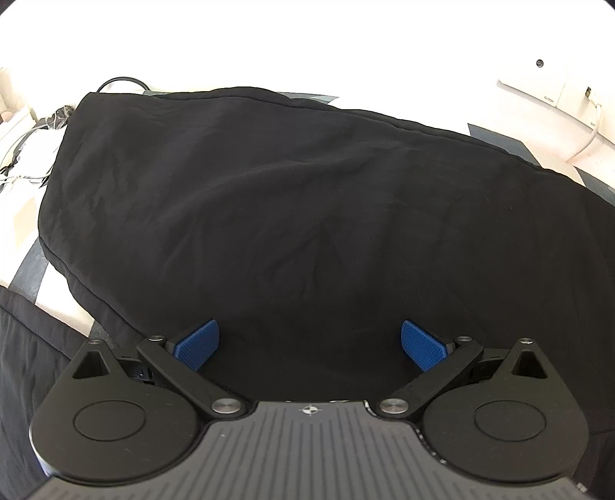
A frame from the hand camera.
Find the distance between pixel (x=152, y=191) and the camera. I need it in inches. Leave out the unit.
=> 7.7
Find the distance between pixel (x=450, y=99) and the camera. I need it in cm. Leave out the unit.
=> 28.4
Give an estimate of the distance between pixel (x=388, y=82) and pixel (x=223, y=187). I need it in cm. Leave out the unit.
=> 24.7
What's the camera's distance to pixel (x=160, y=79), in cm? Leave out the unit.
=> 33.4
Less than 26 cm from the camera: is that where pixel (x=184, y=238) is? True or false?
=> True.
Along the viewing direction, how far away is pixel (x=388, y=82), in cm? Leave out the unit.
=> 29.2
